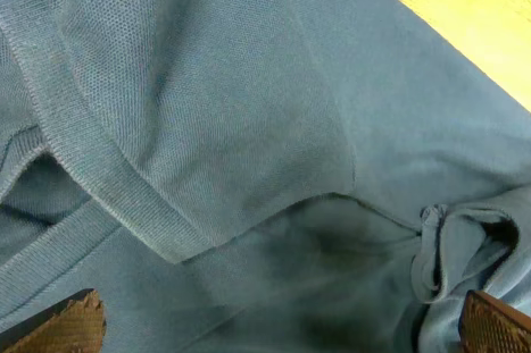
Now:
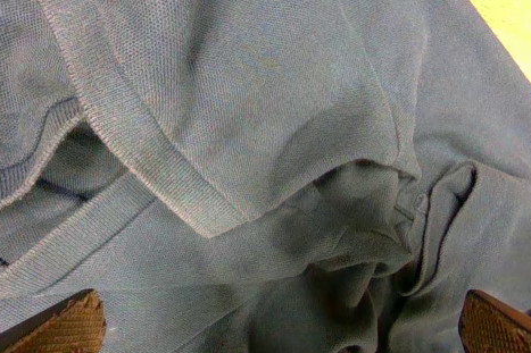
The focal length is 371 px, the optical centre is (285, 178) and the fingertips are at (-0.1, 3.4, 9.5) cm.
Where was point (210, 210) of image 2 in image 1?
[176, 236]
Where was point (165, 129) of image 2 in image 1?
[129, 158]
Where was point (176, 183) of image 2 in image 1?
[141, 210]
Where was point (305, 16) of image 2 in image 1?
[270, 51]
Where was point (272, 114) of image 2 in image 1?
[238, 143]
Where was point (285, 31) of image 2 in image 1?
[251, 64]
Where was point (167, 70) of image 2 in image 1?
[131, 103]
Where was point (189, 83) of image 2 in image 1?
[154, 114]
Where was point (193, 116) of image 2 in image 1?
[159, 145]
